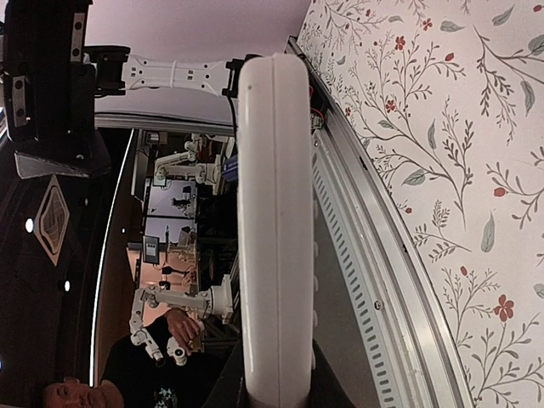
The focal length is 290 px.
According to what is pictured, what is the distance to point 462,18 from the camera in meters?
0.189

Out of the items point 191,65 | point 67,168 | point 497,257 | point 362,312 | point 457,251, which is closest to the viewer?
point 67,168

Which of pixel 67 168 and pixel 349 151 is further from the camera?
pixel 349 151

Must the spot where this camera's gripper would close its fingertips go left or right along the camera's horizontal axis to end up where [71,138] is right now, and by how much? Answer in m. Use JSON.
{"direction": "left", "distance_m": 0.146}

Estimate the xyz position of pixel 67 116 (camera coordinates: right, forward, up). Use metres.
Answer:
(-0.152, 0.170, 0.063)

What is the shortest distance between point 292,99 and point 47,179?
432.7cm

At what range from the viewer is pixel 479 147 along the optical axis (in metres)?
0.189

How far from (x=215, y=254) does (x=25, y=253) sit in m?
2.467

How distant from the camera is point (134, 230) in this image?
14.022 feet

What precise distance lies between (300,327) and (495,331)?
20.0cm

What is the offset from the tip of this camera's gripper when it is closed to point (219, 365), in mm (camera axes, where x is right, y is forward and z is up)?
(-200, 848, -544)

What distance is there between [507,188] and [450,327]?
12.4 cm

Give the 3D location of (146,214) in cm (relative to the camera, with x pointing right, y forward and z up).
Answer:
(-183.3, 392.0, -17.4)

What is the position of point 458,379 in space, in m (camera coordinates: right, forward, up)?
(0.156, 0.179, -0.149)

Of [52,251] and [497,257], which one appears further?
[52,251]

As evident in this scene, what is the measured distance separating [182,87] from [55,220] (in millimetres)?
3972

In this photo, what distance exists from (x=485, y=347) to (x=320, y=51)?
49.7 cm

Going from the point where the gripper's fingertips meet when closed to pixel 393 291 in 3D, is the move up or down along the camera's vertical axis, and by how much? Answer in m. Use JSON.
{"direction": "down", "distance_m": 0.040}

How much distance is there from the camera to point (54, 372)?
8.619 ft

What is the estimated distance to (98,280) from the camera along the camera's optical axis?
3.799 m

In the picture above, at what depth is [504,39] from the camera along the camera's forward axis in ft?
0.501

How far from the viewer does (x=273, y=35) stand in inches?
24.71

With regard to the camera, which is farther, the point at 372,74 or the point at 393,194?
the point at 372,74

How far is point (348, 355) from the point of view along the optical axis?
0.337 meters

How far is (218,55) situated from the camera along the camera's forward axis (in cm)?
65.8

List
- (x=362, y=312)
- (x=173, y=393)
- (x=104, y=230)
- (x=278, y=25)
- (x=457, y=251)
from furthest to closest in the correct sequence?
(x=104, y=230), (x=173, y=393), (x=278, y=25), (x=362, y=312), (x=457, y=251)

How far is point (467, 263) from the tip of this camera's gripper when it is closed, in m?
0.186
